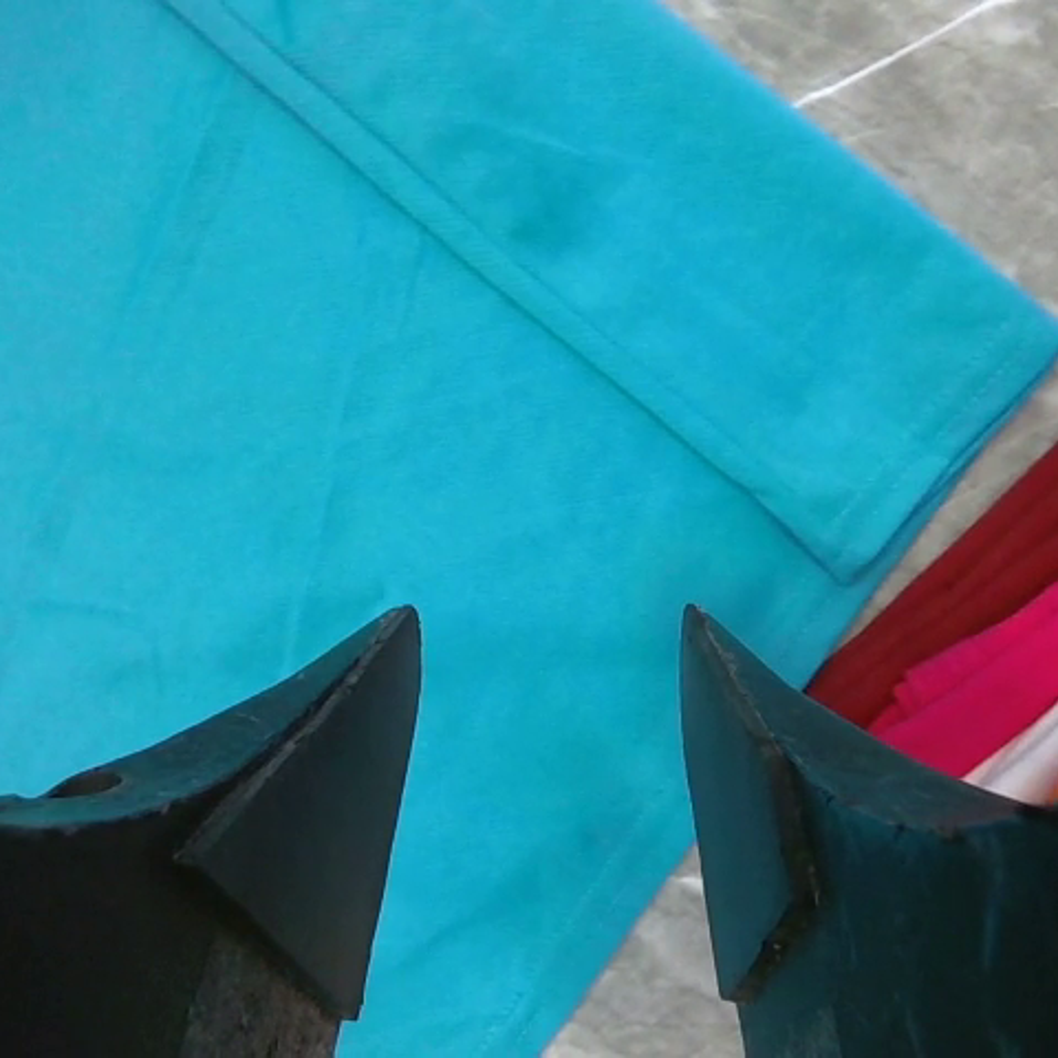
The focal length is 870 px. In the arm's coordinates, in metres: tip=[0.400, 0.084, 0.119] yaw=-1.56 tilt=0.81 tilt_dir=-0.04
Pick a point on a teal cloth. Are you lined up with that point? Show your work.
Teal cloth: at (283, 320)
Going straight down, the gripper lands at: (545, 565)
Error right in the picture ≈ -0.073 m
Error up in the picture ≈ 0.070 m
Picture right, in the arm's axes = (cos(yaw), sin(yaw)) = (cos(-1.56), sin(-1.56)) = (0.011, -1.000)
Picture up, in the arm's axes = (-sin(yaw), cos(yaw)) = (1.000, 0.011)
Move = error right · picture right + error up · picture up = -0.073 · (0.011, -1.000) + 0.070 · (1.000, 0.011) = (0.069, 0.074) m
New position = tip + move = (0.400, 0.084) + (0.069, 0.074) = (0.469, 0.158) m
Length of the move = √(0.069² + 0.074²) = 0.101 m
Lined up (within 0.02 m)? 0.101 ≥ 0.02, so no
